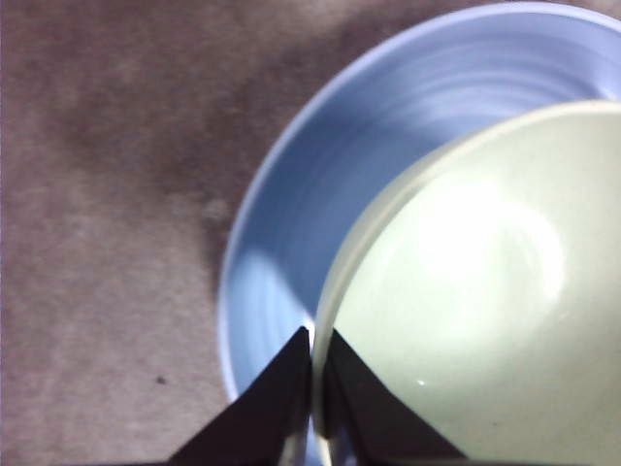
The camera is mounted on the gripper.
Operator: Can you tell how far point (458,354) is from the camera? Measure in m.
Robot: 0.151
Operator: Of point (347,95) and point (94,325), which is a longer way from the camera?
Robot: point (94,325)
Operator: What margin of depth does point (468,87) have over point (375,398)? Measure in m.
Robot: 0.074
